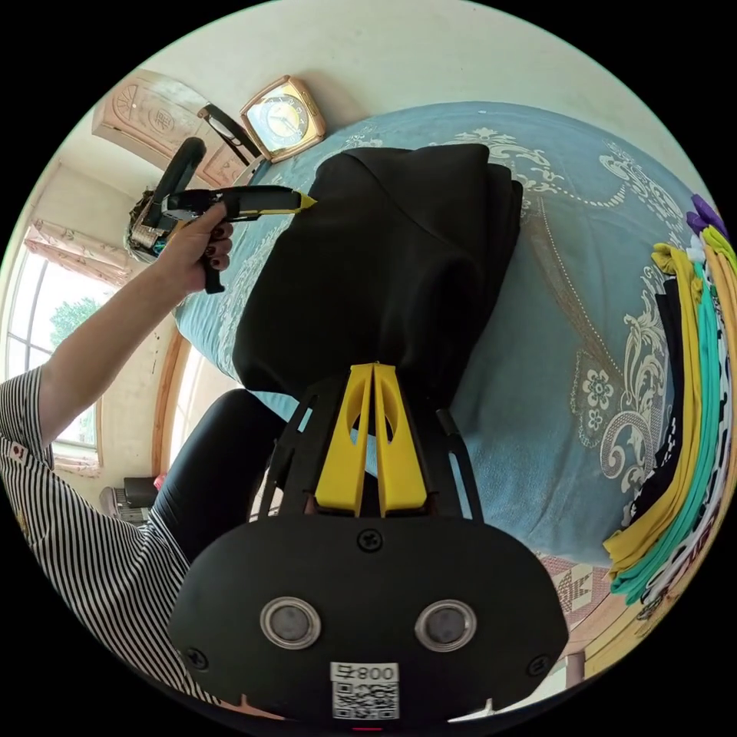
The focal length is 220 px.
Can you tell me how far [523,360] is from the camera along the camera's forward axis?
0.629 ft

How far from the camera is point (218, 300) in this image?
21.36 inches

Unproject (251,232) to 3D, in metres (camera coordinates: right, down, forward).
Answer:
(-0.411, -0.476, 0.570)

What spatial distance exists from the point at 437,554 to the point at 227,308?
653 mm

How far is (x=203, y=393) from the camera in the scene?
171.4 centimetres

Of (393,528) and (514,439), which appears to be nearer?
(393,528)

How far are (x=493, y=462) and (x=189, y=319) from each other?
99.9cm

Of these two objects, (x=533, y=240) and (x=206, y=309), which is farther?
(x=206, y=309)

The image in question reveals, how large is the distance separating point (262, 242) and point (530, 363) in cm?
67.4

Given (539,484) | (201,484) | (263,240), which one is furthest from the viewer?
(263,240)

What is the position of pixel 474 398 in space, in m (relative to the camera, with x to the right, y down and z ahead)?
(0.104, 0.026, 0.207)

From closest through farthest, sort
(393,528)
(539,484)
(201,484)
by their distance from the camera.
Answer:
(393,528) < (539,484) < (201,484)

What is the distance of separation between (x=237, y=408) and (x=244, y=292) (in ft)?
0.912

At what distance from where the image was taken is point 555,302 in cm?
18.4

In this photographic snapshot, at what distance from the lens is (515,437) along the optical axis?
0.587 ft

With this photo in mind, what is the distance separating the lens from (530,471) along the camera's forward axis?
0.163 m

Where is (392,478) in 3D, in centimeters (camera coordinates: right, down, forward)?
(0.7, 3.5, 6.6)

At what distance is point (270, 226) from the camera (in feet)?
1.673

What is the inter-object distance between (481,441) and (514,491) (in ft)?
0.209

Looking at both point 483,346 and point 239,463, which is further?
point 239,463

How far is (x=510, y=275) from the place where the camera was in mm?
214

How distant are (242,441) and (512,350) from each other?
0.466 m

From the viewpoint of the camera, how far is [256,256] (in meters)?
0.480
